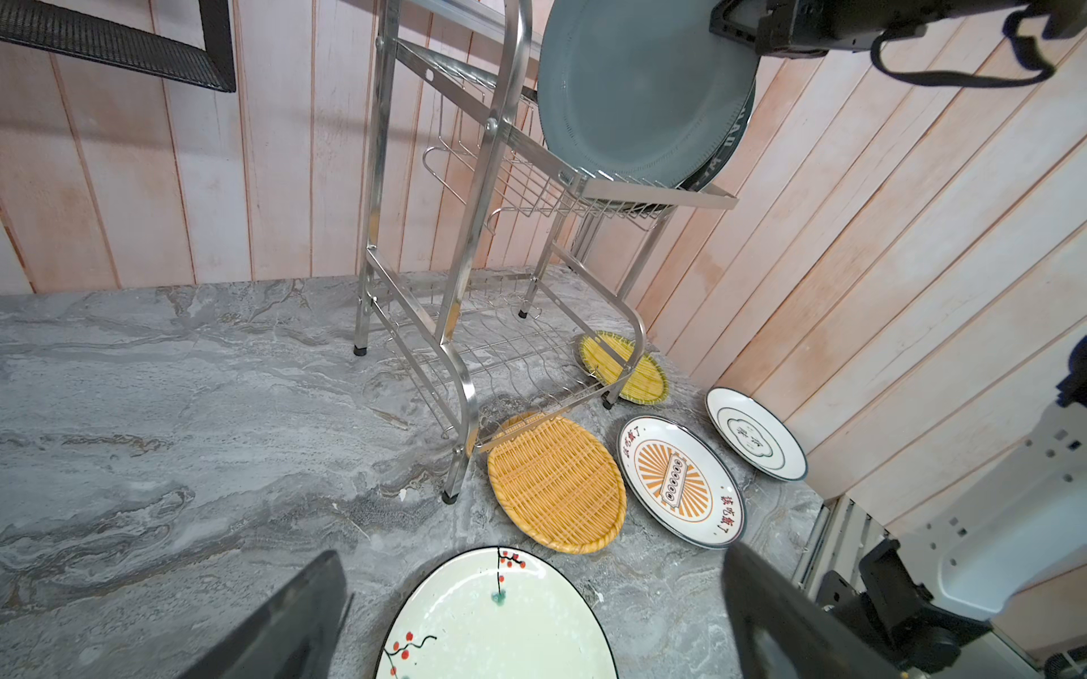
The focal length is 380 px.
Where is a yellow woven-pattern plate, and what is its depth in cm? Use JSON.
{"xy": [556, 479], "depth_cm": 46.6}
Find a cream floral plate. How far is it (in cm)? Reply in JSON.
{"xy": [496, 616], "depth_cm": 33.6}
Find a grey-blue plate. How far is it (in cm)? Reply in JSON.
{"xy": [643, 86], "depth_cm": 37.1}
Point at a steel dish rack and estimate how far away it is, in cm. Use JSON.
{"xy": [518, 345], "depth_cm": 65.1}
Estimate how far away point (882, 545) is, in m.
0.430
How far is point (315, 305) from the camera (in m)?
0.542
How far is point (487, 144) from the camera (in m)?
0.256
